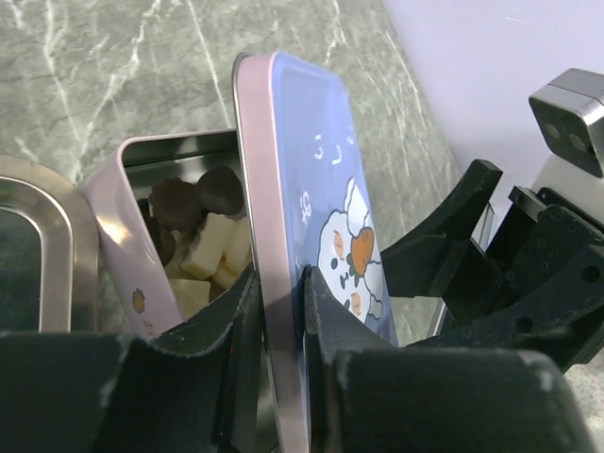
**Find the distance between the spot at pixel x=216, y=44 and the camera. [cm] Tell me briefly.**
Roughly 27.7 centimeters from the viewpoint.

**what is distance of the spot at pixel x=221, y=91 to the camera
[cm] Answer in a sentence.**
That's 27.1 centimeters.

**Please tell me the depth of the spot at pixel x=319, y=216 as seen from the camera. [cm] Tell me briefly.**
Approximately 15.5 centimeters.

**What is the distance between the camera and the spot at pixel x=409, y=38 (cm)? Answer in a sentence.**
The spot at pixel x=409, y=38 sits about 61.8 centimeters away.

